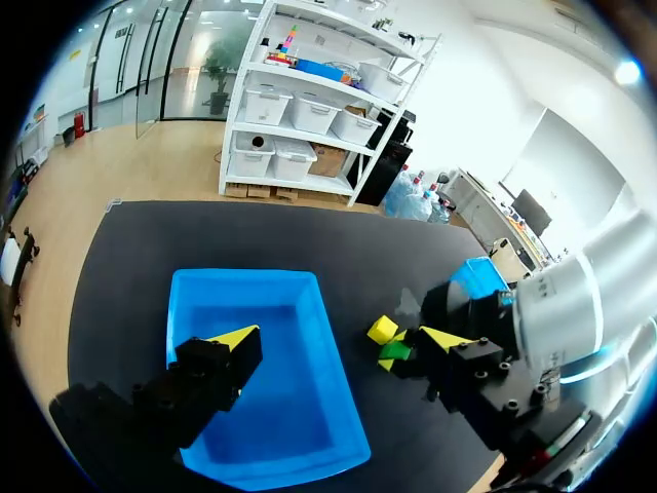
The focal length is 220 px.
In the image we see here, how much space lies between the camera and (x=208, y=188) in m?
1.36

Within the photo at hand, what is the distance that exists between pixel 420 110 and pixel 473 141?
1028mm

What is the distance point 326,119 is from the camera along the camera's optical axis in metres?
1.26

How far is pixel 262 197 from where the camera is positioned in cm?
153.4

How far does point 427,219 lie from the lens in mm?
1702

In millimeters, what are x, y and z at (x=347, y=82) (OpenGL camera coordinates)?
(61, 1128, -1126)

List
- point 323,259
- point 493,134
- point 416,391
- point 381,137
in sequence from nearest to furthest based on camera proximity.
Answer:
point 416,391, point 323,259, point 381,137, point 493,134

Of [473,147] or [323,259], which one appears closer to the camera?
[323,259]

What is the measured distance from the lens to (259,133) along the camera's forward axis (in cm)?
121.4

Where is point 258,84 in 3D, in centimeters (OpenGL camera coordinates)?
(-56.6, 117.4, -111.3)

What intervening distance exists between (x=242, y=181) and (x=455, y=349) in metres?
1.59

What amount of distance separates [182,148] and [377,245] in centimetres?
218.5

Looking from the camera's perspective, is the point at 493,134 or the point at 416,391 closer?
the point at 416,391

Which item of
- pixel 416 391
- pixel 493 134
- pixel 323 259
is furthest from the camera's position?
pixel 493 134

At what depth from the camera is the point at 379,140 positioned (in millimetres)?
1533

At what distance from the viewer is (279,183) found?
4.938ft

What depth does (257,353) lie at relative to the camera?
10.1 cm

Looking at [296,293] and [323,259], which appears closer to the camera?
[296,293]

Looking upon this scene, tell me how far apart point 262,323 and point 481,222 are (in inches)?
127.68

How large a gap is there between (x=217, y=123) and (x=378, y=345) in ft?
9.89

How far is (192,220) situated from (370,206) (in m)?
1.82

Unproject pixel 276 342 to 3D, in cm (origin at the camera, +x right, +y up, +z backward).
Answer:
(-7.9, -11.7, -25.1)

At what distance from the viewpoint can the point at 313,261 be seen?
0.37 metres
